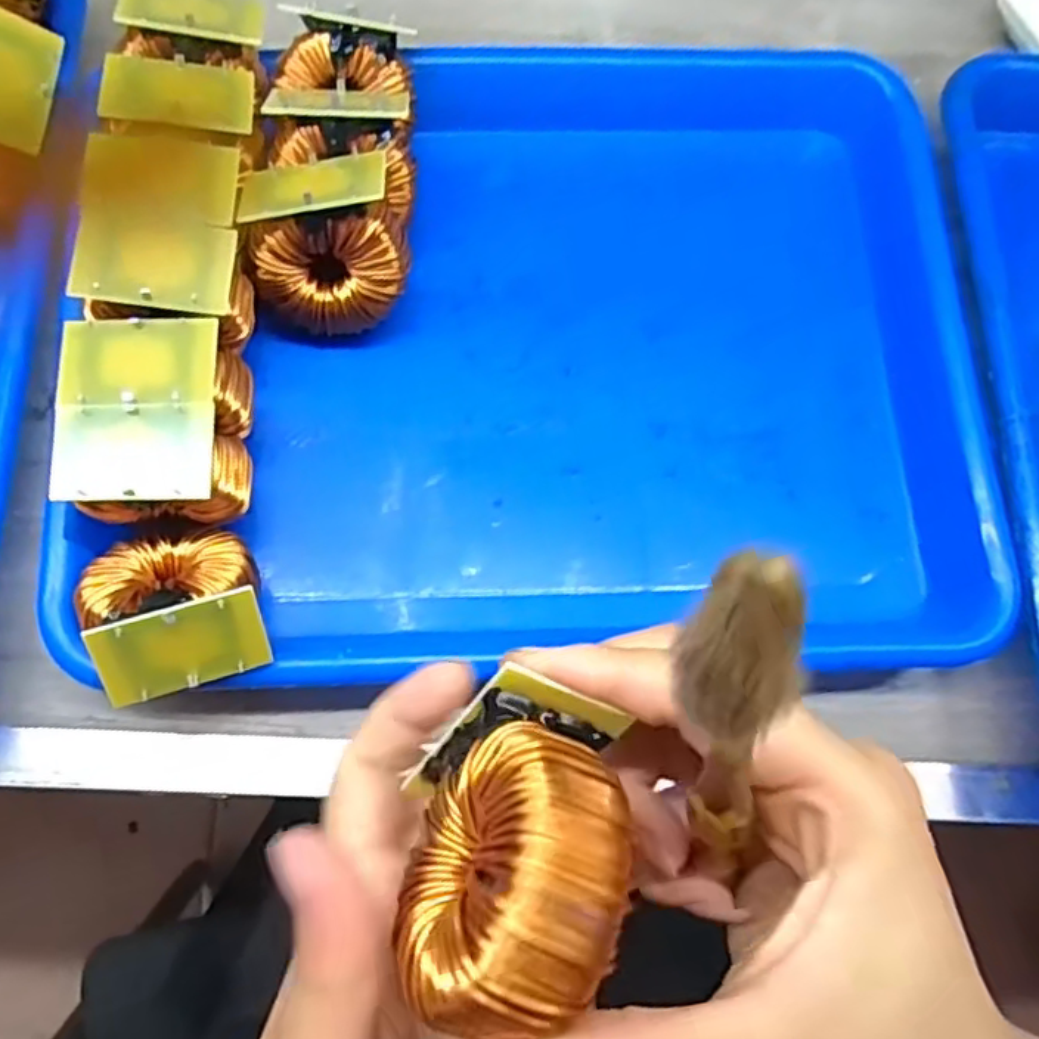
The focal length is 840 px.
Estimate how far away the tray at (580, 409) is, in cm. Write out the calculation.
Endpoints: (244, 352), (973, 352)
Physical span ≈ 27.7 cm
Apparent span = 973 − 244 = 729 px
Depth = focal length × physical span / apparent span = 840 × 27.7 / 729 = 31.9 cm
